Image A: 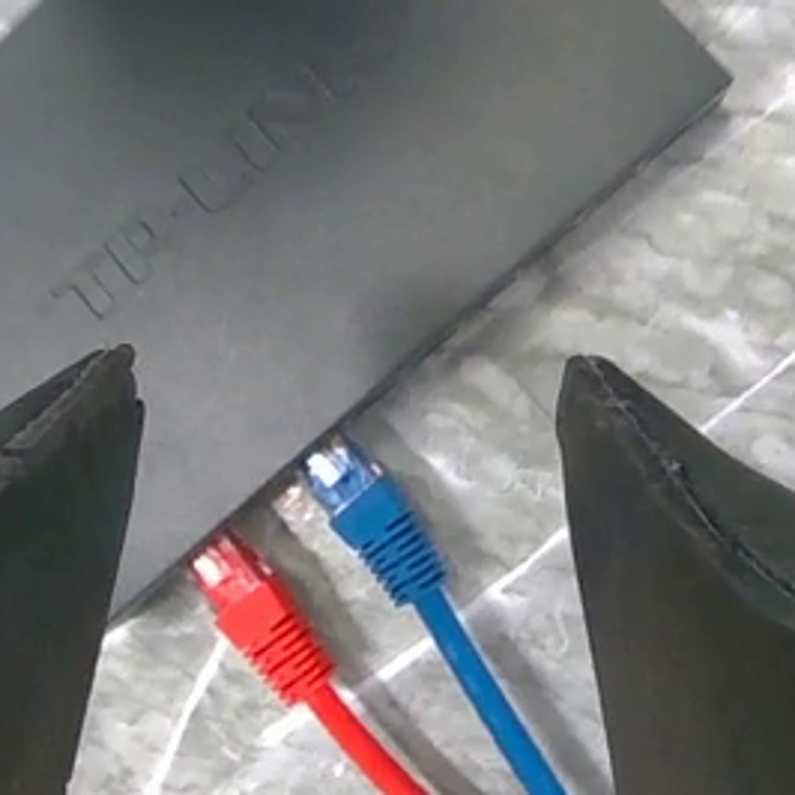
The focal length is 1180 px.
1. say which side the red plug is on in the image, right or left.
Left
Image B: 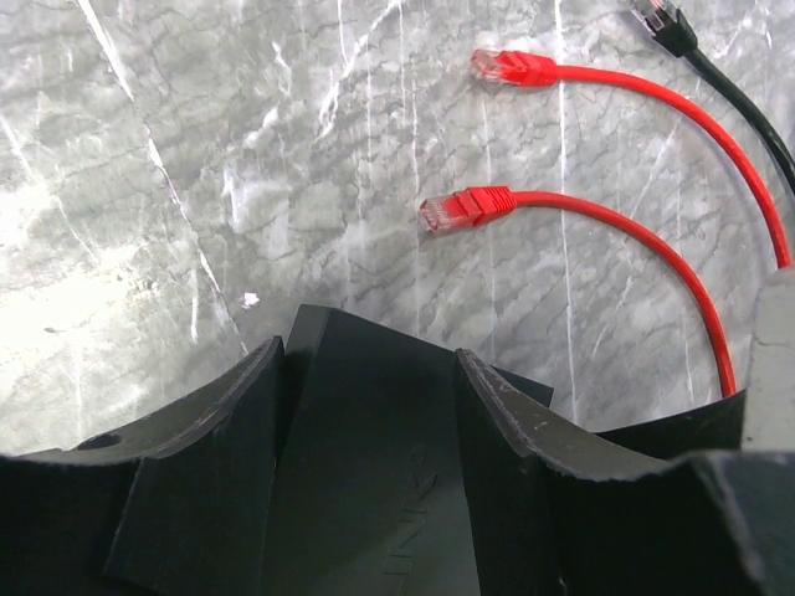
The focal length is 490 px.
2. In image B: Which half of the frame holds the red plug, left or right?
Right
